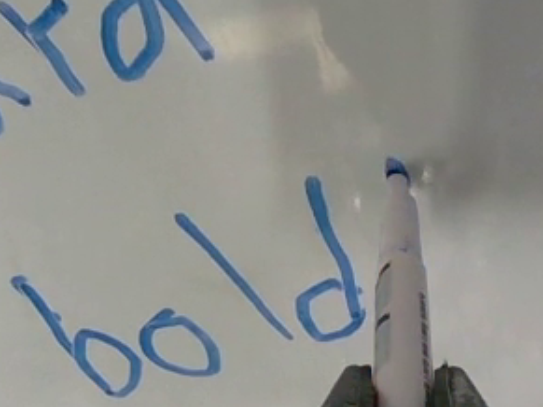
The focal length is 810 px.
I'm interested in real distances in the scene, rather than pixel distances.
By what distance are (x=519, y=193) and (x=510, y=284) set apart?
0.029 metres

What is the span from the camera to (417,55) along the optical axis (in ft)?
0.530

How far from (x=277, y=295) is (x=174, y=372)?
0.044 meters

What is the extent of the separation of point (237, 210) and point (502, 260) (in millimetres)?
65

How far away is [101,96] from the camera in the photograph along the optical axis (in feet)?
0.585

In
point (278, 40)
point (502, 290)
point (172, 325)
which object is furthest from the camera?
point (172, 325)

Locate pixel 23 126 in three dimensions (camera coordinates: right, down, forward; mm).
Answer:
(-52, -16, 186)

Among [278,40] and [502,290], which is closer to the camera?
[278,40]

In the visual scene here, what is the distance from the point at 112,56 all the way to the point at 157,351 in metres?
0.088

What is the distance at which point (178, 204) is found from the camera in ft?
0.635

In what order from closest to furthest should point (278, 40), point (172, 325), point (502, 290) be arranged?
point (278, 40)
point (502, 290)
point (172, 325)

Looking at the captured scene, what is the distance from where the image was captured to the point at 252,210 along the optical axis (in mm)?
191

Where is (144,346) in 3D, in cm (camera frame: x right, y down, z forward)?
(-3.4, 3.9, 22.5)

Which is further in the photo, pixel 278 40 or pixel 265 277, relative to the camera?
pixel 265 277

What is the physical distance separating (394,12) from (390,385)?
0.243 ft

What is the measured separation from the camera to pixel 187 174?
0.188 m

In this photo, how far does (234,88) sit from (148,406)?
0.365 ft

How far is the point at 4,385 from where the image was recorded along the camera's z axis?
0.242 metres

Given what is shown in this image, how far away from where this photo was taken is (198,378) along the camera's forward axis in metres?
0.230

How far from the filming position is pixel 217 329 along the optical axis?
218 mm

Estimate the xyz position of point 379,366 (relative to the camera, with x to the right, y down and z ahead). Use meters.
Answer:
(0.018, 0.027, 0.128)

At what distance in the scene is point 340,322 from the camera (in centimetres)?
21.0
